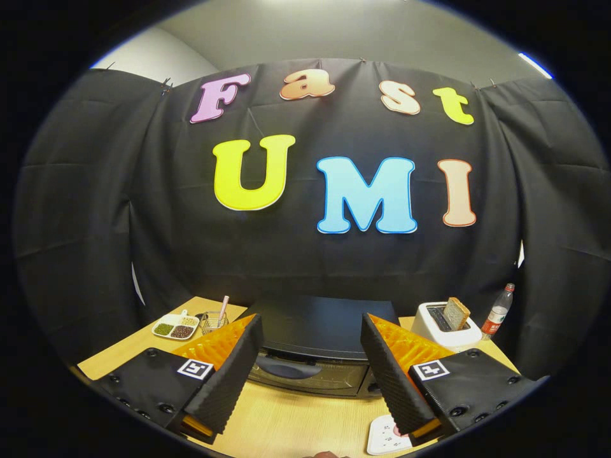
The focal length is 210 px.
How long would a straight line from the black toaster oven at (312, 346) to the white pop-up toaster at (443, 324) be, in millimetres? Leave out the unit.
298
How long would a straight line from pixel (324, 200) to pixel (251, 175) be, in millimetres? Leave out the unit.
280
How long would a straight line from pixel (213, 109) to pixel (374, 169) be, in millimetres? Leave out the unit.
766
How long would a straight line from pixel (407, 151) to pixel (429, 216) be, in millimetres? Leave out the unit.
285
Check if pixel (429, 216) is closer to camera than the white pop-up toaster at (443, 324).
no
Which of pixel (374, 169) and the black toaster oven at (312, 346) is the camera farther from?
pixel (374, 169)
